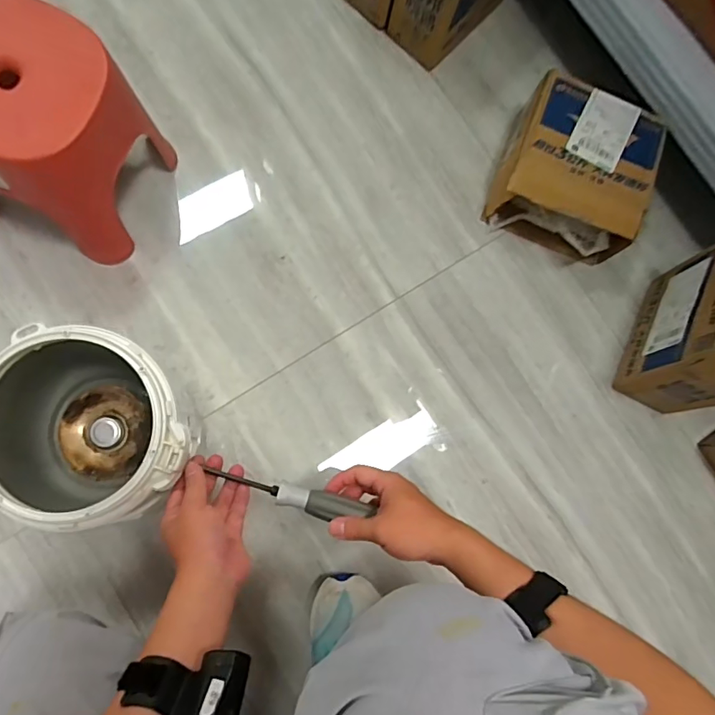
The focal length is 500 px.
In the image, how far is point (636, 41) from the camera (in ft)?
2.744

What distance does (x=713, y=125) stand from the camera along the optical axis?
31.02 inches

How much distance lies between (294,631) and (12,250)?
0.644 m

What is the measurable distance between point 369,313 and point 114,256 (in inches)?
14.60

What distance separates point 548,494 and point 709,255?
38.7cm

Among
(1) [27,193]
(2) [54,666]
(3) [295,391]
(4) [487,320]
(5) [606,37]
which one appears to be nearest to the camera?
(2) [54,666]

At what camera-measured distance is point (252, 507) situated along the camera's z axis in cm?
65.6

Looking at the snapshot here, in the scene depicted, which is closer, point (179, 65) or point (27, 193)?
point (27, 193)

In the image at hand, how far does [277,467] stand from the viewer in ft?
2.233

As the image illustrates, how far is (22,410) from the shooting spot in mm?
580

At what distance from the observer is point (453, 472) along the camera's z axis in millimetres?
713

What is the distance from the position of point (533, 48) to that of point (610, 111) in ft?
0.747

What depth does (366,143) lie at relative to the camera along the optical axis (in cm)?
82.5

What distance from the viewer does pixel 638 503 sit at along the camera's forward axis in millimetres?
753

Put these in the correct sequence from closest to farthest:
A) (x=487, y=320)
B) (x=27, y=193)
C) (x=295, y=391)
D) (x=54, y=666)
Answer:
(x=54, y=666) < (x=27, y=193) < (x=295, y=391) < (x=487, y=320)

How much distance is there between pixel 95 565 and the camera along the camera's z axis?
2.007 ft

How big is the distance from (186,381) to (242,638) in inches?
13.78

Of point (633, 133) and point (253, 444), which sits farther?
point (633, 133)

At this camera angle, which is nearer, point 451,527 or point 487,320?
point 451,527

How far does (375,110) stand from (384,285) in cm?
29.8

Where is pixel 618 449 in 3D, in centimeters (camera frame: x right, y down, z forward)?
(39.6, 14.3, 77.5)

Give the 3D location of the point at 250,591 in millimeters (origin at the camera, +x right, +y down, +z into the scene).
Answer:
(-143, 312, 631)

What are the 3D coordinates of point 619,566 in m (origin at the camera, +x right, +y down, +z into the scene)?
(0.379, 0.306, 0.723)
